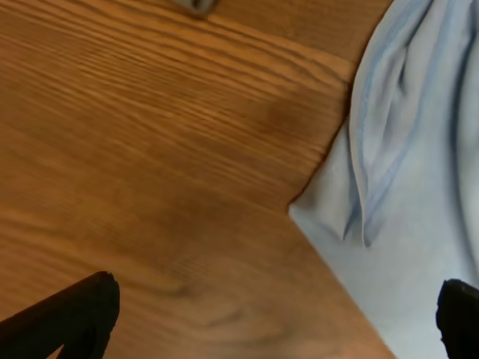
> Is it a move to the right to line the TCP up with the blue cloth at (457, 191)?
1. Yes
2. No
1
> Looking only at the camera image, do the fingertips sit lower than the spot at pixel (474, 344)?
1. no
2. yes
1
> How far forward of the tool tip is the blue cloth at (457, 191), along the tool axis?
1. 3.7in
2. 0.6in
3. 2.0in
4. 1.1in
1
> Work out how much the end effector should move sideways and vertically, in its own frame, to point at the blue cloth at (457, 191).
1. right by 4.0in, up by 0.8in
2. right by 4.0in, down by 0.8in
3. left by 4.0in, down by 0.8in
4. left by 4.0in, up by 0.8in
2
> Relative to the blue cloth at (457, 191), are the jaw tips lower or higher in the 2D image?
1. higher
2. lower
2
